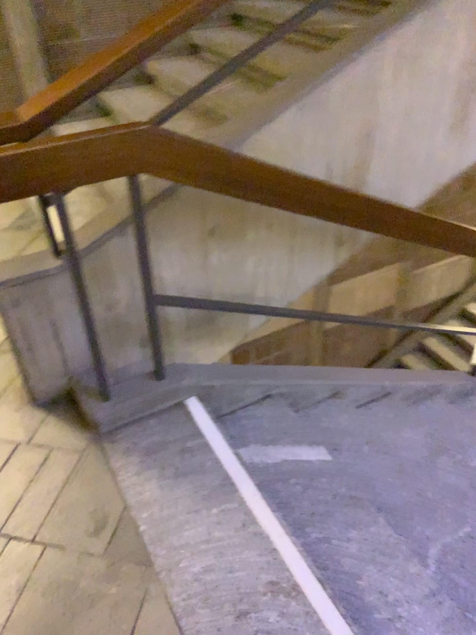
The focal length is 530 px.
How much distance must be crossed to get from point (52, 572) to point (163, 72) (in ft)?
9.34

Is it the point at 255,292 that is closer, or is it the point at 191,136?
the point at 191,136

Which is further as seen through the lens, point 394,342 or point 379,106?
point 394,342

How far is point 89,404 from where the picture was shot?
1752 mm

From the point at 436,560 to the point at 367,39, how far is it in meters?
1.70

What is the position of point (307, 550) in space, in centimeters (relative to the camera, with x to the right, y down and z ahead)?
(21, 70, 155)

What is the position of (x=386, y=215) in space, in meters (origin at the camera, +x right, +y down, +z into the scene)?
(0.55, -0.35, 1.95)

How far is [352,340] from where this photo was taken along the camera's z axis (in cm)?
237

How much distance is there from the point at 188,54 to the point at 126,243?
81.4 inches

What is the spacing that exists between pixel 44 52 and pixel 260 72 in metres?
1.46

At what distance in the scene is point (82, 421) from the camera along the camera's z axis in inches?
69.8

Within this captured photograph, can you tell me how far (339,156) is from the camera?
190 centimetres

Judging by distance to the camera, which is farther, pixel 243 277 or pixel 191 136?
pixel 243 277

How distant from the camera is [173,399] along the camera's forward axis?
6.01ft

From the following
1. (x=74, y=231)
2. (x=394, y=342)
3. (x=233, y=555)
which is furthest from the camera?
(x=394, y=342)

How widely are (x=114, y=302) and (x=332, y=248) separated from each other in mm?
911

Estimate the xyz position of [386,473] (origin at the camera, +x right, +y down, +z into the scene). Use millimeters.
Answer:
(559, 608, 1979)

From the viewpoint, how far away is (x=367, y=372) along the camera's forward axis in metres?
2.45

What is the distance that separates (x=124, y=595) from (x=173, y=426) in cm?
55

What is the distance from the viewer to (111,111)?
3242 mm

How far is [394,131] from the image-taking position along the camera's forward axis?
1966 millimetres

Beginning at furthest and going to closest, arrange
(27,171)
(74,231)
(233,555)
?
(74,231) > (233,555) > (27,171)

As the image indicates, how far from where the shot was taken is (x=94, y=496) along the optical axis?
5.06 ft
